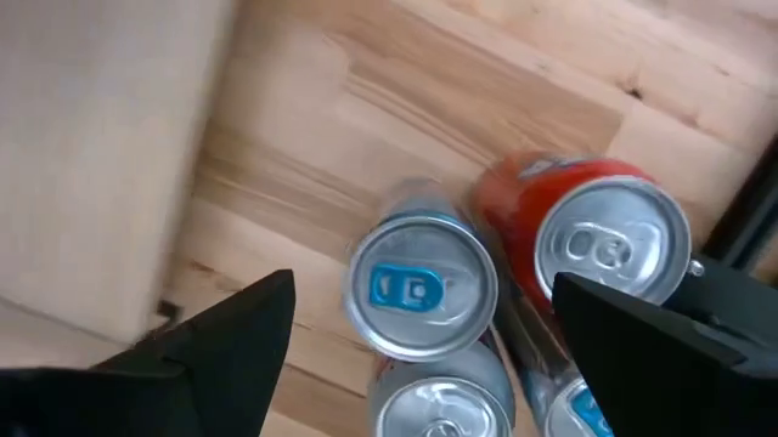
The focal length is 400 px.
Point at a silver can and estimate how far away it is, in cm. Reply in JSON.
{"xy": [419, 289], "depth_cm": 13.5}
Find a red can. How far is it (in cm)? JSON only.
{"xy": [585, 219], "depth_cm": 13.8}
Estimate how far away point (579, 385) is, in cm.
13.9
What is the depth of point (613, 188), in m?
0.136
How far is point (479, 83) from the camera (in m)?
0.245
